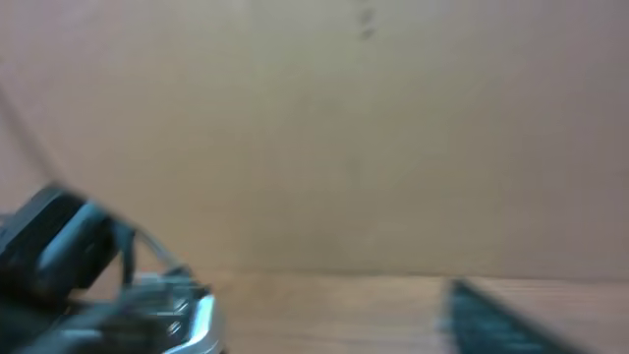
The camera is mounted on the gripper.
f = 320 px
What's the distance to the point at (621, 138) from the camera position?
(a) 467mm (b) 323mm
a
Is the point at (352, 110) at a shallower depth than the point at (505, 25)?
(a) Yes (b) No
b
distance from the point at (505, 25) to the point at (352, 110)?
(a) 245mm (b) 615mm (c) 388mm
a
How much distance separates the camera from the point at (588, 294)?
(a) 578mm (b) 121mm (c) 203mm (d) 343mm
a
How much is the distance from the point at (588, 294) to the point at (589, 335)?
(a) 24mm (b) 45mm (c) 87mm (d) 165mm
c
